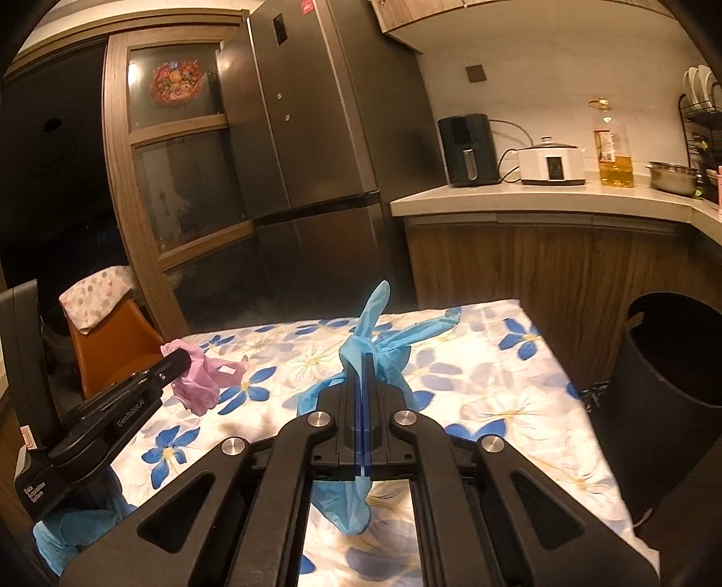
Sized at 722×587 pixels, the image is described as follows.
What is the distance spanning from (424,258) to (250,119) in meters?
0.912

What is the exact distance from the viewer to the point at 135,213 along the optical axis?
0.838 m

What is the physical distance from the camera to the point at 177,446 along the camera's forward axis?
0.264 m

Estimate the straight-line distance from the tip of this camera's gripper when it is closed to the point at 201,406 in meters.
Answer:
0.167

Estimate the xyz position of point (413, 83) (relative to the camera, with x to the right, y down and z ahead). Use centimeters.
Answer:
(24.6, -95.7, 97.3)

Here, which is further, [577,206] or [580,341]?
[580,341]

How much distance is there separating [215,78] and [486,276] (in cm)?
162.8

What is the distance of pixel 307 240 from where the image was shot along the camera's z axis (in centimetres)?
104.2

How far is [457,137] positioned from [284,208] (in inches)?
29.40

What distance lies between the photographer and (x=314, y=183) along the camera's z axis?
0.890 meters

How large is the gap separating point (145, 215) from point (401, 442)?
126.8cm

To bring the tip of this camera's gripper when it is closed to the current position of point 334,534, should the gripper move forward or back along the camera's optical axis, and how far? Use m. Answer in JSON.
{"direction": "forward", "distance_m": 0.035}

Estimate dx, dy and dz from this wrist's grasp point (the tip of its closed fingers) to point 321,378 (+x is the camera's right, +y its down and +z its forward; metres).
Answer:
(-0.052, 0.075, 0.235)

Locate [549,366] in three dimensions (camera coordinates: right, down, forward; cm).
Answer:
(24.6, 9.1, 29.1)

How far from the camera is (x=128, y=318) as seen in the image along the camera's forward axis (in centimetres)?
95.9

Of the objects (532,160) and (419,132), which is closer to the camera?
(532,160)

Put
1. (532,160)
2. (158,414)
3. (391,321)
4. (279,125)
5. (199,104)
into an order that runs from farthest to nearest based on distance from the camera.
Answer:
1. (199,104)
2. (279,125)
3. (532,160)
4. (391,321)
5. (158,414)

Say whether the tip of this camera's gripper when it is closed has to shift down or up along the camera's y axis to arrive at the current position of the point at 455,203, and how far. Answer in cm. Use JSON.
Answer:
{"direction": "up", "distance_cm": 30.7}

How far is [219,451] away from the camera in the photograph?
0.064 meters

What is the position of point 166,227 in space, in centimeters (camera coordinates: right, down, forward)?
(-85.1, -30.4, 99.4)

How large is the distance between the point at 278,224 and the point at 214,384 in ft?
3.288

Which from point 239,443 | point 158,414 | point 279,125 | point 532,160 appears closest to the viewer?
point 239,443

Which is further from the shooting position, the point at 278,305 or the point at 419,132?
the point at 278,305

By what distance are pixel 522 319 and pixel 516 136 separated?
1010 mm

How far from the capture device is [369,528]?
165 mm

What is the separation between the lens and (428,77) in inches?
40.71

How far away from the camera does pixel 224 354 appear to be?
479 millimetres
